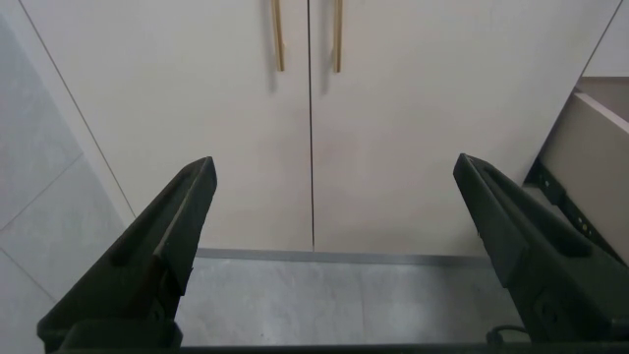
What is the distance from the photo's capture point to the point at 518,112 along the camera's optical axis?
1.755 feet

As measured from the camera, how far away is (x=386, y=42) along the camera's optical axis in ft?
1.546

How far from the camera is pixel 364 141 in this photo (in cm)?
59.0

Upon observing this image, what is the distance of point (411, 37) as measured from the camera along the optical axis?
1.523ft

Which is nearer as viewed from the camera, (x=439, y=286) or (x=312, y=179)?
(x=312, y=179)

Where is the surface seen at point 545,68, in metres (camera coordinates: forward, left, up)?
(0.483, -0.360, 0.176)

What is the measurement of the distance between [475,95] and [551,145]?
19.6cm

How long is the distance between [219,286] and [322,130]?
1.847 ft

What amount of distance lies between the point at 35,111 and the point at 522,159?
2.849 ft

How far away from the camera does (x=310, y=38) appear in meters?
0.473

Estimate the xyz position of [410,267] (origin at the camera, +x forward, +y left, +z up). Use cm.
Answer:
(91.2, -27.9, -24.5)

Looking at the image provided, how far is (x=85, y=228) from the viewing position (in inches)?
25.41

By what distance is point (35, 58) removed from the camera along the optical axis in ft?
1.662

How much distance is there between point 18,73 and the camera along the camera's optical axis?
0.493m

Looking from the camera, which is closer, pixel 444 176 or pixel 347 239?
pixel 444 176

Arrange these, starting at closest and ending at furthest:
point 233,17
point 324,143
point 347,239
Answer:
point 233,17 < point 324,143 < point 347,239

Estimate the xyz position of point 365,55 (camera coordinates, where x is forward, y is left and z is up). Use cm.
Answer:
(48.5, -8.0, 19.4)

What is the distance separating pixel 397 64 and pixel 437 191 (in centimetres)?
29.6

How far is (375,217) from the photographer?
2.397ft

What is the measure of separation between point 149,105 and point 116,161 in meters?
0.169

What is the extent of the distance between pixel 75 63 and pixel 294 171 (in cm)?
41.2

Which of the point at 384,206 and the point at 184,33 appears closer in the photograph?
the point at 184,33

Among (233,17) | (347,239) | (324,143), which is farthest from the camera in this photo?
(347,239)
